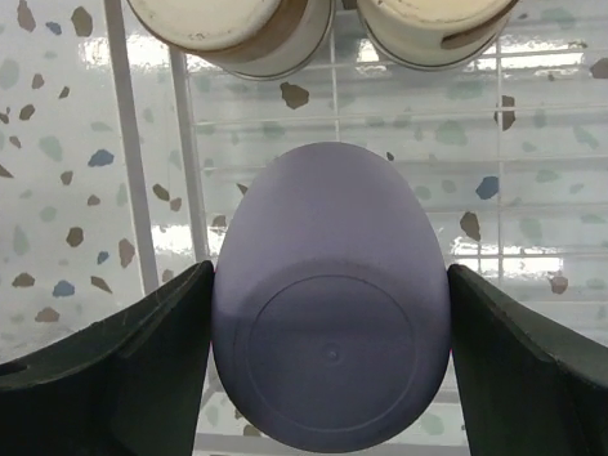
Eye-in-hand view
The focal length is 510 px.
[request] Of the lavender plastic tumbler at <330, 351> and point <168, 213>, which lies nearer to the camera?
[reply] The lavender plastic tumbler at <330, 351>
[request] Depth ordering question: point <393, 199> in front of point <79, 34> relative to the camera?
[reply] Yes
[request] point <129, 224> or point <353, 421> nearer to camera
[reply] Point <353, 421>
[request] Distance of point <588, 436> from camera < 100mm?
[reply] Yes
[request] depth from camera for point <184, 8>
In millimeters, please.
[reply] Roughly 186mm
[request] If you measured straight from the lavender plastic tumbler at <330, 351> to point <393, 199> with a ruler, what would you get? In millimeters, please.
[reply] Roughly 44mm
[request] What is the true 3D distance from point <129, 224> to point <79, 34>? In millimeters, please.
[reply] Roughly 129mm
